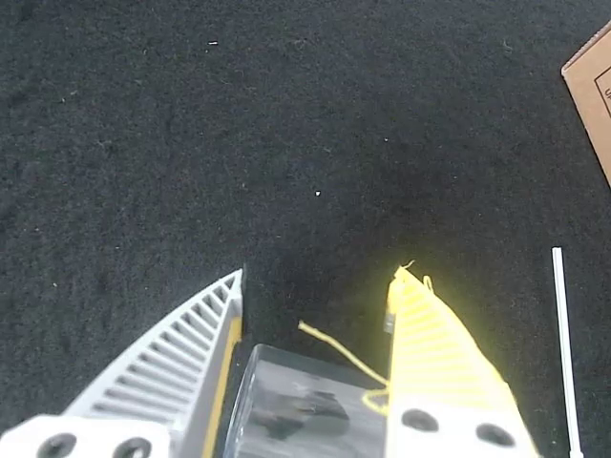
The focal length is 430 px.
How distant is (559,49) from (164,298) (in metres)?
0.272

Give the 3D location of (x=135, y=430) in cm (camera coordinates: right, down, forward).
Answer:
(-2.6, 3.4, 7.2)

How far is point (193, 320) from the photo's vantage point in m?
0.111

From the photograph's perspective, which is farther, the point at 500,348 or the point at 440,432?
the point at 500,348

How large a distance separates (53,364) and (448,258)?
17.2cm

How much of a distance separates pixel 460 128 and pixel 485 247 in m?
0.068

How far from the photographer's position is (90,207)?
0.191 metres

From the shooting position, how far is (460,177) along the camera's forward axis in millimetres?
222

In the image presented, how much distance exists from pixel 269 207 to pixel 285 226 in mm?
12

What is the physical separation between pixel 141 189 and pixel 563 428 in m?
0.209

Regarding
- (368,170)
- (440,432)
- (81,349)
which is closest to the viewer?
(440,432)

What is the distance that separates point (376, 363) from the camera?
18.1 cm

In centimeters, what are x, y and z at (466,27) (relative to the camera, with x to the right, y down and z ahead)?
(10.5, -12.1, 26.5)

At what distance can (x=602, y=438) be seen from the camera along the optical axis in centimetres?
18.1

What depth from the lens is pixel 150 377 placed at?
0.299 ft

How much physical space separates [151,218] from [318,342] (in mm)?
90

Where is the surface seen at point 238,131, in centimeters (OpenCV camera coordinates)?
(-2.8, -4.7, 21.5)

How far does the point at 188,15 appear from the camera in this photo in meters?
0.240

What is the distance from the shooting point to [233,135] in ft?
0.702

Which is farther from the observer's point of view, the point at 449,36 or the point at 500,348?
the point at 449,36

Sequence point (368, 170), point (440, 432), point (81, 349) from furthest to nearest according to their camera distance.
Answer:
point (368, 170)
point (81, 349)
point (440, 432)

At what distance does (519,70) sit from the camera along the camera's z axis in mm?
256
